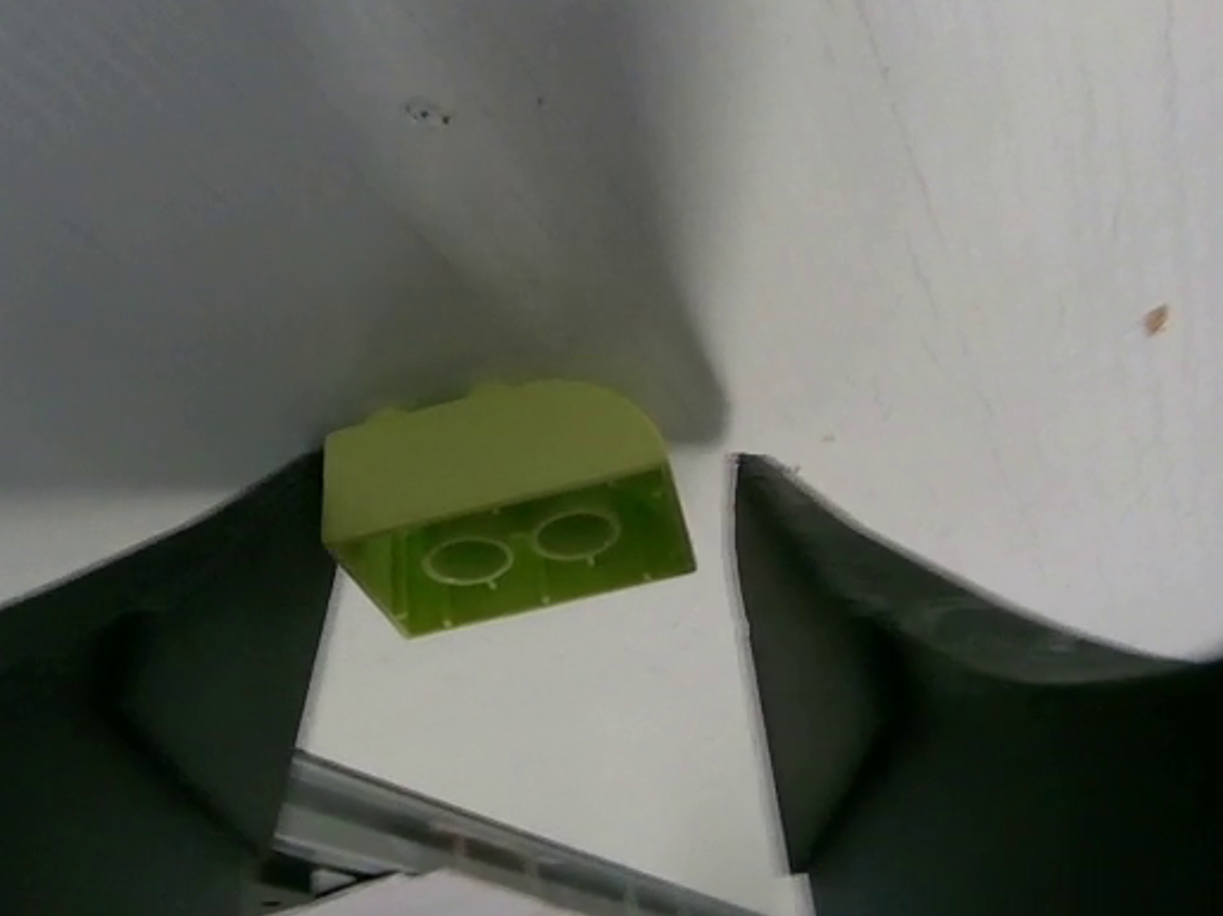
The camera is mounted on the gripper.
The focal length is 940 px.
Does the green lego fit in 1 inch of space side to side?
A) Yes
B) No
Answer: B
